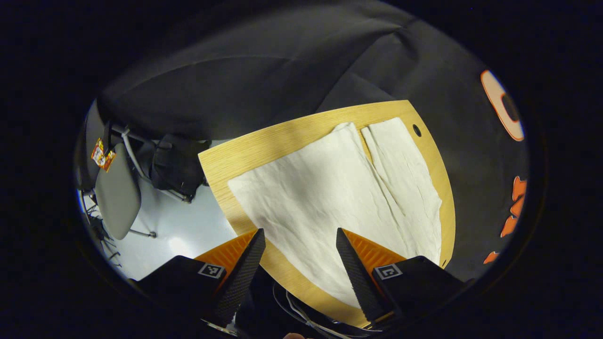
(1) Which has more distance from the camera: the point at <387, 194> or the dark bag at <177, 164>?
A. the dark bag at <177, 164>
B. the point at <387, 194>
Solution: A.
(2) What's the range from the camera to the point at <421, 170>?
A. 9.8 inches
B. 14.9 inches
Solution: A.
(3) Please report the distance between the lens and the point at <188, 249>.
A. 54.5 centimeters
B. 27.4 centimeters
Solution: A.
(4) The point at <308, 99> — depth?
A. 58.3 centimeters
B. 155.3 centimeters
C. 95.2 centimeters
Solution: A.
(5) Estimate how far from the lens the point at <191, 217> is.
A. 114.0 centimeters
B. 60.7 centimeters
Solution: B.
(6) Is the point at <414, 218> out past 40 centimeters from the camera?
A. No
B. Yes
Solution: A.
